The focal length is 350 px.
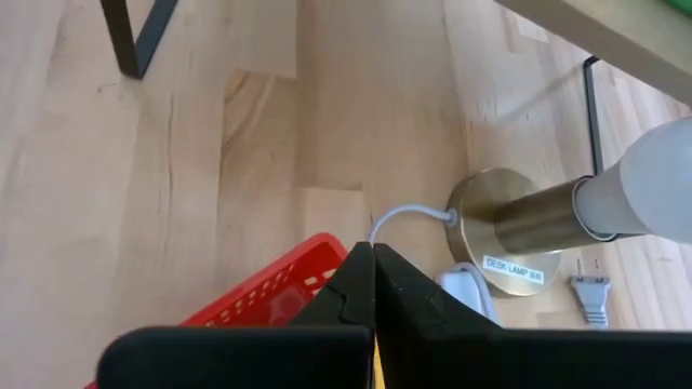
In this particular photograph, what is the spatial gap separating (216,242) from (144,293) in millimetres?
43

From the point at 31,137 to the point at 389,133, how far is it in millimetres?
214

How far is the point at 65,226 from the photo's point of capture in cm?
17.5

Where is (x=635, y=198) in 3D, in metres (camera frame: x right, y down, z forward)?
(0.140, 0.001, 0.167)

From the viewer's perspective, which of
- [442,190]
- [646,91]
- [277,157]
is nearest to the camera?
[277,157]

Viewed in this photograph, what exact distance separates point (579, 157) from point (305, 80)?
0.274 meters

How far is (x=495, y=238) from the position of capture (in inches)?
9.98

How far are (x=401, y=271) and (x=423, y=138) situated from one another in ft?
0.676

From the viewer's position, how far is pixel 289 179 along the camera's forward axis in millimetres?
225

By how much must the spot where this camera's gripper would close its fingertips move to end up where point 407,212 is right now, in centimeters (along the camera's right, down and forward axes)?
(3.4, -0.8, 14.1)

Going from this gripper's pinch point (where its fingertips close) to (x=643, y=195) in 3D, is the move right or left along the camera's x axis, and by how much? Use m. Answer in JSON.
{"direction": "right", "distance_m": 0.130}

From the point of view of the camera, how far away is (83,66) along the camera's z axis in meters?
0.199

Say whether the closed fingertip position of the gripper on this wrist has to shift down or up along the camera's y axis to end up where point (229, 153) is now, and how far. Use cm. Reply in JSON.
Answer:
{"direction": "up", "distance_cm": 4.5}

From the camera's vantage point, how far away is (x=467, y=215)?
253 millimetres

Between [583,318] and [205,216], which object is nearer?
[205,216]

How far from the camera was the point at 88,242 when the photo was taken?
0.176 m

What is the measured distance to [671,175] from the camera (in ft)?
0.502

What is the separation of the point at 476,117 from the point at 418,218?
11.6cm

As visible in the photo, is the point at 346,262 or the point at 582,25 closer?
the point at 346,262

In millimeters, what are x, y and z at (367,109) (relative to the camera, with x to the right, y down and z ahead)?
(17, -66, 263)

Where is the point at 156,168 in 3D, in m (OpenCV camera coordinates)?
(-0.107, -0.017, 0.198)

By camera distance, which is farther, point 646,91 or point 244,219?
point 646,91

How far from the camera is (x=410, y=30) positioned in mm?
304

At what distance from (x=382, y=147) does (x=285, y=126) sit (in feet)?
0.235

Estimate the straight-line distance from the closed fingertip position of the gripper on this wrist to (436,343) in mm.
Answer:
55

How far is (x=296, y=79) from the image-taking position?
24.9 centimetres

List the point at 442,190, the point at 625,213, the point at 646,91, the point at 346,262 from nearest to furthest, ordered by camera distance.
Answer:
1. the point at 346,262
2. the point at 625,213
3. the point at 442,190
4. the point at 646,91
